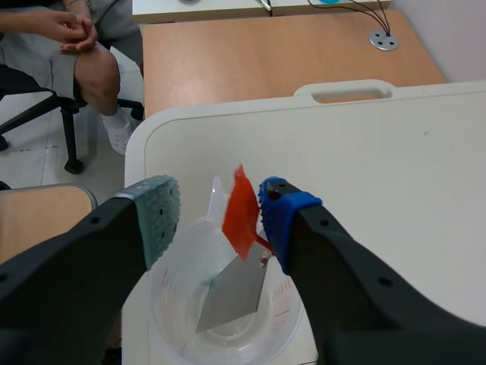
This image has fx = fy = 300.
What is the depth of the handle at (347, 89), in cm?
37.6
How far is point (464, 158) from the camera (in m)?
0.328
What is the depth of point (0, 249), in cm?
46.6
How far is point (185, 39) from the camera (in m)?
0.700
